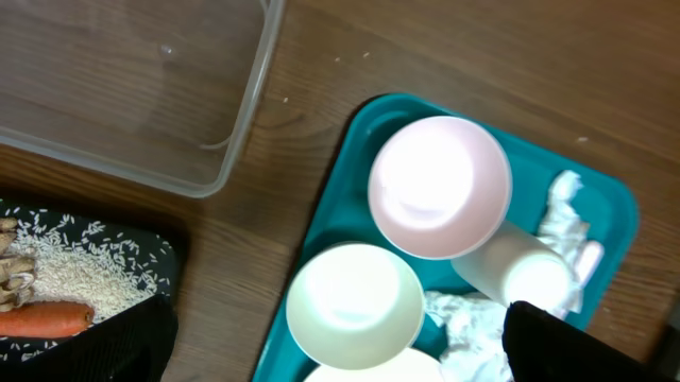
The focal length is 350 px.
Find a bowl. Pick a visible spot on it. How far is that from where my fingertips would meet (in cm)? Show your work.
Where the fingertips would meet: pixel (338, 313), depth: about 9.5 cm
Bowl: pixel (355, 301), depth: about 33.5 cm
Forward = object depth - fingertip depth = 33.5 - 9.5 = 24.0 cm
Right of the fingertips: about 1.4 cm
Down from the fingertips: about 7.3 cm
Distance = sqrt(forward^2 + right^2 + down^2) = sqrt(24.0^2 + 1.4^2 + 7.3^2) = 25.1 cm
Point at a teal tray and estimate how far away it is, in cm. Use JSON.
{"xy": [602, 203], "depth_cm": 34.4}
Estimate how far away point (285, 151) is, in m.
0.319
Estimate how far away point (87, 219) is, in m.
0.313
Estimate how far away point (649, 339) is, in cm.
38.4
